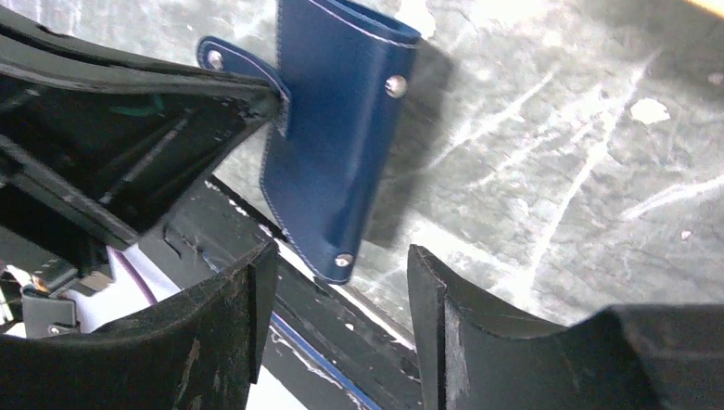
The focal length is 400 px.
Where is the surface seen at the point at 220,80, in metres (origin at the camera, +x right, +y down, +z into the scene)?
(-0.055, -0.048, 0.155)

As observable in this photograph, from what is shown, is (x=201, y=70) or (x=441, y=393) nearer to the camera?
(x=441, y=393)

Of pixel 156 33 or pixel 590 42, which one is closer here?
pixel 590 42

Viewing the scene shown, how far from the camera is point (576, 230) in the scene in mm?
136

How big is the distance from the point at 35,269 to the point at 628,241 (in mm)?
190

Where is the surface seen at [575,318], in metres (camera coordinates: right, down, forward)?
(0.079, 0.042, 0.148)

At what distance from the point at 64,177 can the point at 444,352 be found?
12.8 cm

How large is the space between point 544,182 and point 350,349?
0.15m

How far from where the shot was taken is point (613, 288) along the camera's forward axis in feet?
0.44

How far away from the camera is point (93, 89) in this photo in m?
0.12

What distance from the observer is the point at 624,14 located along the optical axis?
0.11m

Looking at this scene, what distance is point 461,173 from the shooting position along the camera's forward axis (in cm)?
15.3

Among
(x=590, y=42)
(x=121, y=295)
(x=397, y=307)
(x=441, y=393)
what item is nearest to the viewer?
(x=441, y=393)

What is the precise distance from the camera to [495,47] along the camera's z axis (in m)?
0.13

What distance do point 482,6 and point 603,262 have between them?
3.65 inches

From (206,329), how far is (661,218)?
129 mm

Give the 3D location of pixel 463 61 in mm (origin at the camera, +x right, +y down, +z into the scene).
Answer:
(35, -49, 138)

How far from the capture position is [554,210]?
13.7cm

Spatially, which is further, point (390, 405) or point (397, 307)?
point (390, 405)

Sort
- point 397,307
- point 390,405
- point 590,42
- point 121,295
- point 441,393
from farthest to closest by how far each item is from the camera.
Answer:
point 121,295 → point 390,405 → point 397,307 → point 590,42 → point 441,393

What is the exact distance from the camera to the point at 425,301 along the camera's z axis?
4.32 inches

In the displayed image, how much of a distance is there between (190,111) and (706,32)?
160mm

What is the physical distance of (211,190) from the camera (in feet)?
0.85
